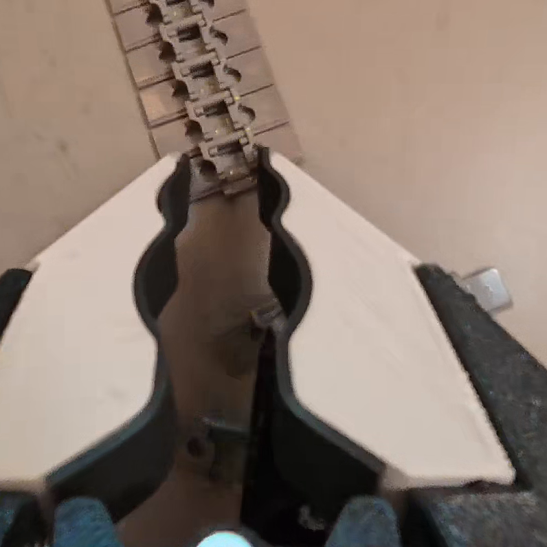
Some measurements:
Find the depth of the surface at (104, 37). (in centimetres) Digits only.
15.5

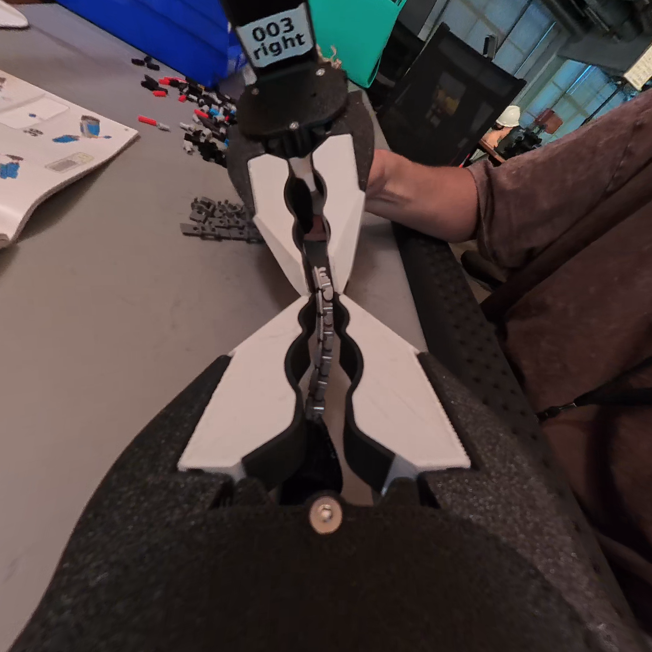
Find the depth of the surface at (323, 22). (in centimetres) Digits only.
108.2

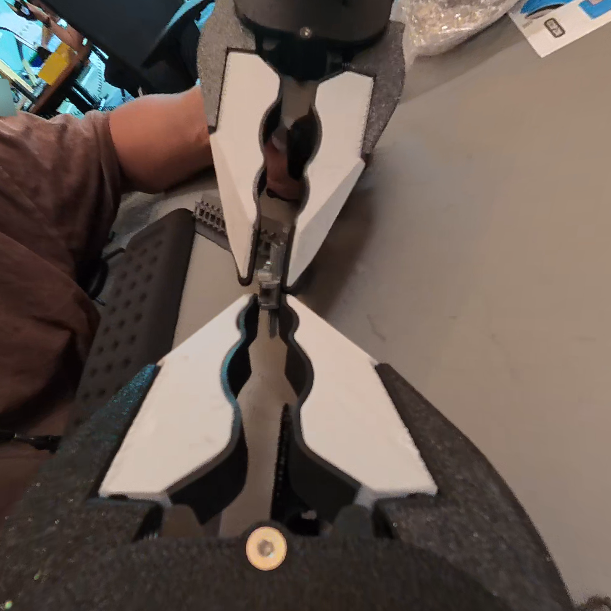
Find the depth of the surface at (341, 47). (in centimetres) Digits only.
16.5

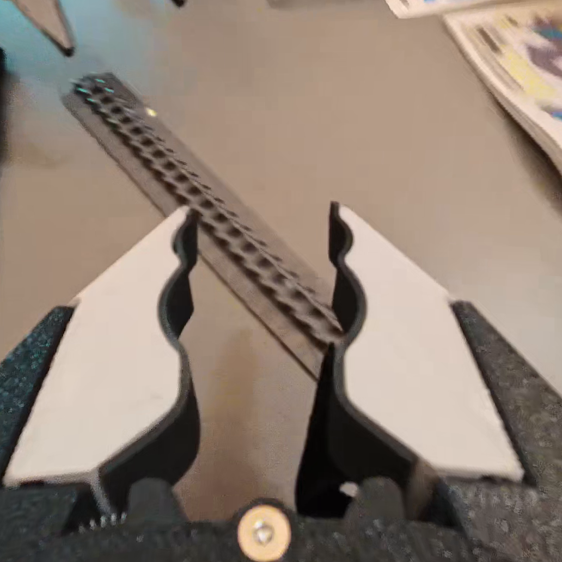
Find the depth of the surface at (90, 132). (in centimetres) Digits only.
26.9

